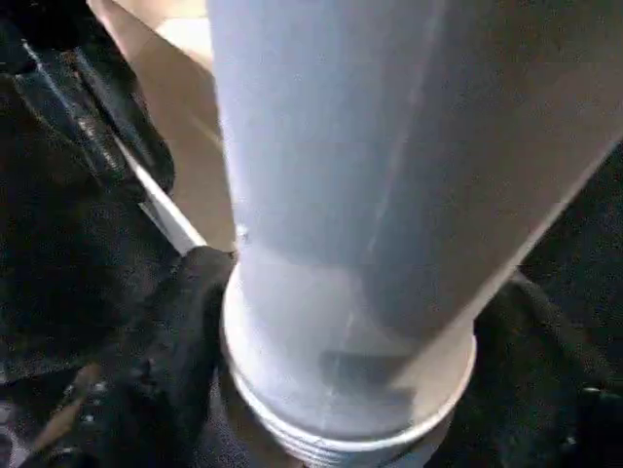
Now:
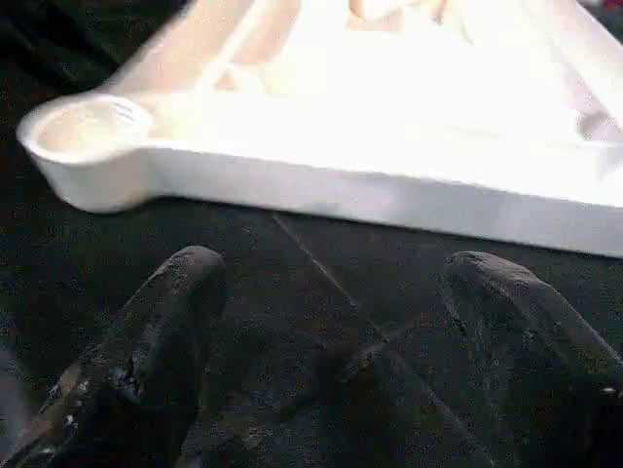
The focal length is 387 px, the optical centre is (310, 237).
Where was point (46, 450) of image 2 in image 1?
on the gripper
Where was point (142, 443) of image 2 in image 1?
on the gripper
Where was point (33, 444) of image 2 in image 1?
on the gripper
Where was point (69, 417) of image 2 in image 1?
on the gripper
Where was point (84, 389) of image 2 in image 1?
on the gripper
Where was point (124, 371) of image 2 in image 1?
on the gripper
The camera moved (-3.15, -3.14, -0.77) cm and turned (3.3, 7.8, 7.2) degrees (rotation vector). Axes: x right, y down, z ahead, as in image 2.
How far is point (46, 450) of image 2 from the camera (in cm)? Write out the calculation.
In image 1: it moves with the camera, so can't triangulate
Depth ≈ 4.8 cm
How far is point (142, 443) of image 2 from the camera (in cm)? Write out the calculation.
In image 1: it moves with the camera, so can't triangulate
Depth ≈ 6.2 cm
